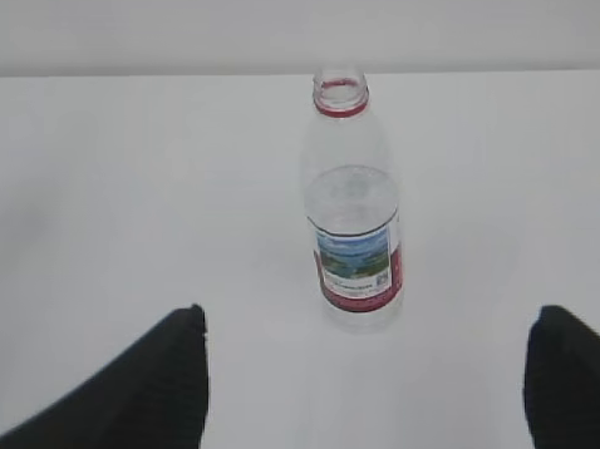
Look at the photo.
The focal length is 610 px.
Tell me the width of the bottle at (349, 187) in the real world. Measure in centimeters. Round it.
6cm
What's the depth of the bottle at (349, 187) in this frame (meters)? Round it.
0.37m
